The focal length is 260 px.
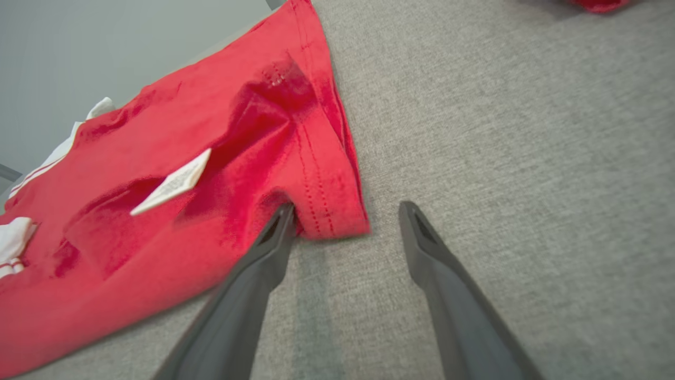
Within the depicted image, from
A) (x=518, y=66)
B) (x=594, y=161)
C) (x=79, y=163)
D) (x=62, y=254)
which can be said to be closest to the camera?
(x=594, y=161)

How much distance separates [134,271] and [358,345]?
107 millimetres

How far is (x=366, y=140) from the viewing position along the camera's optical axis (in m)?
0.125

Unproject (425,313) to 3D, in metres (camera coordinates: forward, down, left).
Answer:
(0.085, 0.041, -0.029)

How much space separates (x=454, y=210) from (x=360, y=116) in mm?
66

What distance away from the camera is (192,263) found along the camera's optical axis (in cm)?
11.5

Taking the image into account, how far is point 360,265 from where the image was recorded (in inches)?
3.90

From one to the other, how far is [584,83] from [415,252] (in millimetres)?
97

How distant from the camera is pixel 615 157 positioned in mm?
84

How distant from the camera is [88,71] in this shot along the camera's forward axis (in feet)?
1.891

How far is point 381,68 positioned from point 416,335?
130 mm

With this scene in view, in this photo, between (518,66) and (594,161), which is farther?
(518,66)

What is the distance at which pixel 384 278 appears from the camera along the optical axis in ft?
0.308

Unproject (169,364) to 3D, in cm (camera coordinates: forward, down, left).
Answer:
(5.3, 3.7, 3.5)

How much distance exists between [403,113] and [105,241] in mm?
171

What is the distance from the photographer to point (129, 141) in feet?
0.719

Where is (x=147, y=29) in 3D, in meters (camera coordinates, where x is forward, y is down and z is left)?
(0.534, -0.338, 0.404)

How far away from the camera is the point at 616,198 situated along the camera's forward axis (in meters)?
0.079

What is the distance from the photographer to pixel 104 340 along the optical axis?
0.132 metres

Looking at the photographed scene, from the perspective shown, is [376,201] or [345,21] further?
[345,21]

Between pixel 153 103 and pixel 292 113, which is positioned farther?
pixel 153 103

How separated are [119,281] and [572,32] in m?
0.237

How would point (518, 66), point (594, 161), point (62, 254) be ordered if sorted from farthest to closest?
point (62, 254)
point (518, 66)
point (594, 161)
